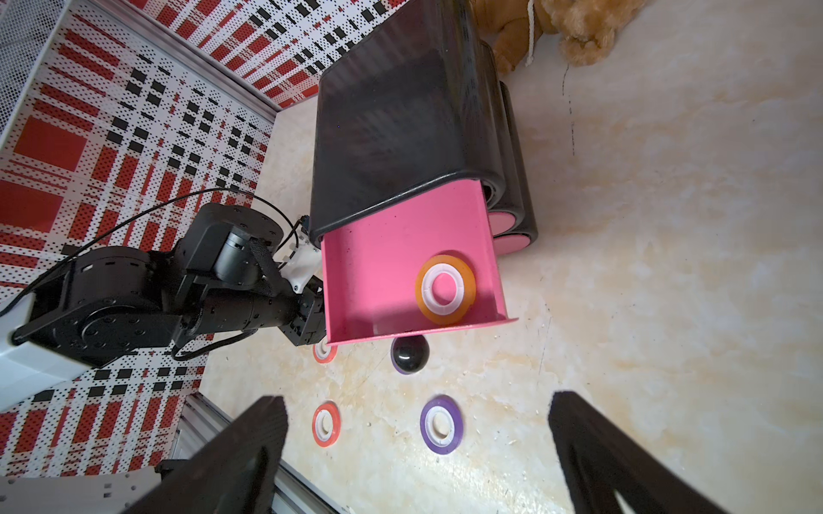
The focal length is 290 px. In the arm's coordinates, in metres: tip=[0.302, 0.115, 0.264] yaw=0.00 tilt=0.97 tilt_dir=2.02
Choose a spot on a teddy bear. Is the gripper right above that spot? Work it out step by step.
Teddy bear: at (587, 22)
Going straight down, the gripper lands at: (550, 390)
Gap right in the picture ~ 0.105 m
Gap up in the picture ~ 0.359 m
Picture right, in the arm's axes = (cos(yaw), sin(yaw)) = (cos(0.00), sin(0.00)) = (1.000, 0.000)
Picture up, in the arm's axes = (-sin(yaw), cos(yaw)) = (0.000, 1.000)
Move = gap right * picture right + gap up * picture up = 0.105 * (1.000, 0.000) + 0.359 * (0.000, 1.000) = (0.105, 0.359) m
Goal = tip + move = (0.302, 0.115) + (0.105, 0.359) = (0.407, 0.474) m
Distance to move = sqrt(0.105**2 + 0.359**2) = 0.374 m
Lined up (within 0.02 m)? 0.374 >= 0.02, so no
